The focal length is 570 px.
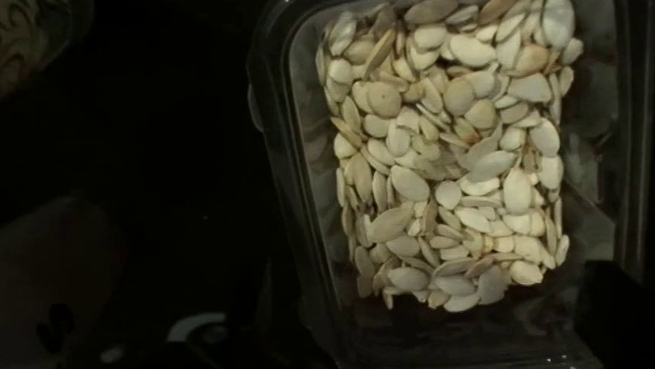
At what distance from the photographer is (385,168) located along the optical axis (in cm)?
27.2

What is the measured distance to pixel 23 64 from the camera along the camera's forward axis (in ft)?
0.71

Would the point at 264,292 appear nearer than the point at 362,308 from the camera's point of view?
Yes

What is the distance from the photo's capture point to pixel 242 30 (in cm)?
27.8

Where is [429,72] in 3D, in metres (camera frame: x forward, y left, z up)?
(0.251, -0.044, 0.048)

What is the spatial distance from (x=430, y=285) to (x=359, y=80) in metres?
0.11

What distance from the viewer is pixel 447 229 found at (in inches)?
10.90

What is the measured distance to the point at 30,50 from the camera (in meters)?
0.22

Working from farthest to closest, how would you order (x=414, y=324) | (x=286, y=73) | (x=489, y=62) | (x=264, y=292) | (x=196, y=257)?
(x=196, y=257)
(x=414, y=324)
(x=489, y=62)
(x=286, y=73)
(x=264, y=292)

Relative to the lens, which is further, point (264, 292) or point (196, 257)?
point (196, 257)

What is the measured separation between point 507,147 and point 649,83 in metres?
0.07

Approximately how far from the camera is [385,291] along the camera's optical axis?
0.29 meters

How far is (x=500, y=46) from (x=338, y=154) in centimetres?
8.3

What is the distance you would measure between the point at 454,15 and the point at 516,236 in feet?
0.37

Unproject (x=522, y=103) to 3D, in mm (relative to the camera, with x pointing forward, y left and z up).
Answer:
(252, -84, 35)

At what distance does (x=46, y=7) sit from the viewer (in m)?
0.23

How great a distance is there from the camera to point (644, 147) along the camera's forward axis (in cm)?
21.1
